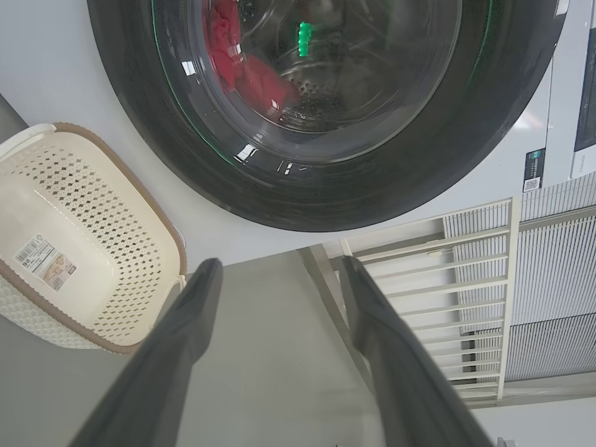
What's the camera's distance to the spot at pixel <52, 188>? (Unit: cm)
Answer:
~46.4 cm
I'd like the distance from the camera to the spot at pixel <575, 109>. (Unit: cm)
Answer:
~39.8 cm
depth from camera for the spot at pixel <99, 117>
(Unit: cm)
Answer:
~42.9 cm
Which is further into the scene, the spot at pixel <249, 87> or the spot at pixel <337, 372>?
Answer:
the spot at pixel <337, 372>
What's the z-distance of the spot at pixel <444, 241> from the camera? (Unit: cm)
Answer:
~169.9 cm
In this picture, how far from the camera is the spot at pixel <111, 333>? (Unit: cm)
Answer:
~44.1 cm
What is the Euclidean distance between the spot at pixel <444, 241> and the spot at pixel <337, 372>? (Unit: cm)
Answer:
~96.1 cm
